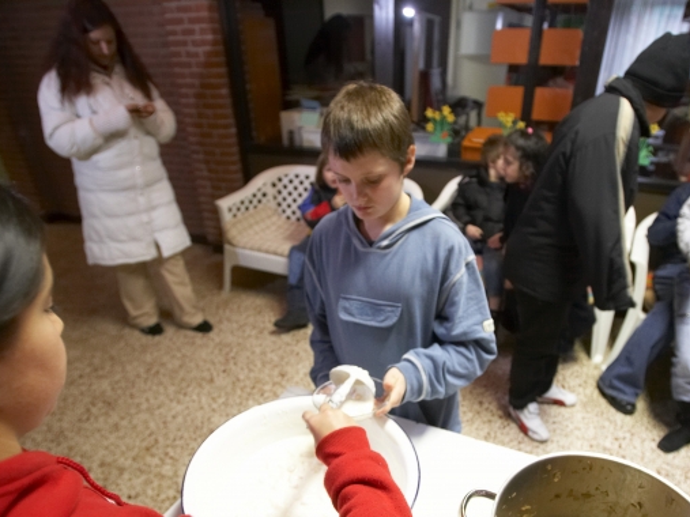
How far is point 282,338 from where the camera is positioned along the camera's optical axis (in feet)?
7.61

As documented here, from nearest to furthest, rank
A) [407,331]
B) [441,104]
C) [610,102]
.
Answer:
[407,331] < [610,102] < [441,104]

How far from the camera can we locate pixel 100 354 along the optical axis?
7.34 feet

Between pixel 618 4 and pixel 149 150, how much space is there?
2.20 meters

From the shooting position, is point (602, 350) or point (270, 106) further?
point (270, 106)

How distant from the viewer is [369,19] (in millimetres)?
2600

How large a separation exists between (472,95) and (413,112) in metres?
0.35

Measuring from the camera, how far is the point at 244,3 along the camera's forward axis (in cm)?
271

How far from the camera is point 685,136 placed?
2.20 m

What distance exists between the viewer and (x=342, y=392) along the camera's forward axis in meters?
0.66

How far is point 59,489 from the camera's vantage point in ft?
1.17

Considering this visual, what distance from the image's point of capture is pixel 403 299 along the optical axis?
32.2 inches

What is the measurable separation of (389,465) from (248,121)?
104 inches

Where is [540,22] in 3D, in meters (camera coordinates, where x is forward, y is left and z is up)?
(2.15, -0.92, 1.11)

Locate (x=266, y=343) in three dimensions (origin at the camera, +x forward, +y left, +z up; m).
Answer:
(2.28, 0.41, -0.44)

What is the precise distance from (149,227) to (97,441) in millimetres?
925

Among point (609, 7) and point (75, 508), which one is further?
point (609, 7)

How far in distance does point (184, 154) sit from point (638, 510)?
10.7ft

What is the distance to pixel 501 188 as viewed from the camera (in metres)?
2.12

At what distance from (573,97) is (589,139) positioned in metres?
1.07

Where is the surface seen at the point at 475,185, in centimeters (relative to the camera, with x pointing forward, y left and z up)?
(216, -62, 35)

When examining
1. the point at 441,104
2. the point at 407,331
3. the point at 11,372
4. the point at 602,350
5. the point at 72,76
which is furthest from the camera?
the point at 441,104

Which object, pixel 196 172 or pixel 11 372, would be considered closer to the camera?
pixel 11 372
